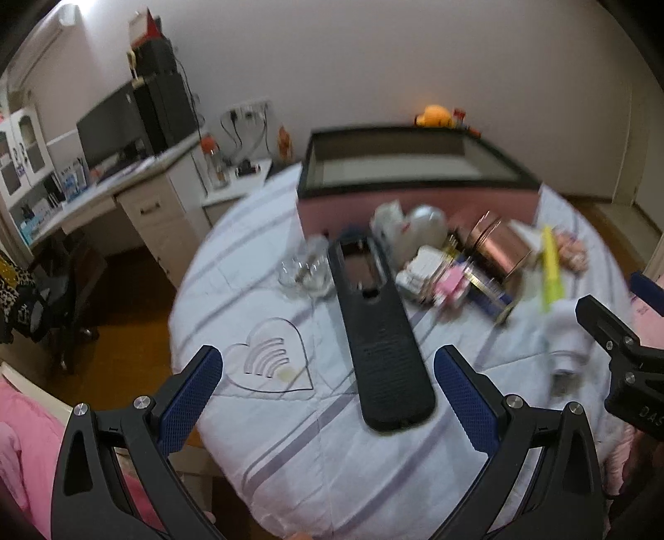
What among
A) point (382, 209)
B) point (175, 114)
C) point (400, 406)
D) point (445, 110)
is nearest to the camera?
point (400, 406)

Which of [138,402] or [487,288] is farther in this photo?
[487,288]

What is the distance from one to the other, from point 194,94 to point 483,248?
1.430 m

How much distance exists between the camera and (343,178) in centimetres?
34.5

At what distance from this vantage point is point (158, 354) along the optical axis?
0.996 m

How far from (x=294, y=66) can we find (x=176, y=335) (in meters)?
1.272

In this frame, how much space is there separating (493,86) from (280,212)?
156.1cm

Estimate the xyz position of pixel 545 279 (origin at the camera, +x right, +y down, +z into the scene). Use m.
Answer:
(0.202, 0.006, 0.171)

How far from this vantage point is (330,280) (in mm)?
215

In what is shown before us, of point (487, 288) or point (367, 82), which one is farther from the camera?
point (367, 82)

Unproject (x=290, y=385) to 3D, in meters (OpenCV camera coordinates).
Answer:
(-0.023, 0.072, 0.152)

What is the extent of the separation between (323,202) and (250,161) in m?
1.181

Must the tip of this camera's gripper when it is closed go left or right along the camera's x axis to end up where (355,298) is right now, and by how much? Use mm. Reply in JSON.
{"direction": "right", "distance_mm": 20}

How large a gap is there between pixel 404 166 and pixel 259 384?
35.3 cm

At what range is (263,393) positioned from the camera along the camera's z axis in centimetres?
15.0

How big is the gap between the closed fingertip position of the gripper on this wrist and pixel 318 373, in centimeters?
4.0

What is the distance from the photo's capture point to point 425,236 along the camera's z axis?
7.90 inches

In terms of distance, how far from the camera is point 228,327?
0.628ft

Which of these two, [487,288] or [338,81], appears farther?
[338,81]

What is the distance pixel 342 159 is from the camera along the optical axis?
402 mm

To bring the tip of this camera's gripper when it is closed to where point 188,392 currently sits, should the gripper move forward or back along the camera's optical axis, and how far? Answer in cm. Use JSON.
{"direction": "back", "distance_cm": 5.3}

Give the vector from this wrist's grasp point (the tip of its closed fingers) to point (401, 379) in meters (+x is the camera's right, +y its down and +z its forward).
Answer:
(0.043, 0.026, 0.003)

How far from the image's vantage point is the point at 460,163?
35.9 centimetres

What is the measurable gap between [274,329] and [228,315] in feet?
0.149

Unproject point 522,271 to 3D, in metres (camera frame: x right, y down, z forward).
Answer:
(0.185, -0.001, 0.188)

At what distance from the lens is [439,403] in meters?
0.128

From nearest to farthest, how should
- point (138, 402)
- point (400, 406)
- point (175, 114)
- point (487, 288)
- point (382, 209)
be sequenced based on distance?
point (138, 402) → point (400, 406) → point (487, 288) → point (382, 209) → point (175, 114)
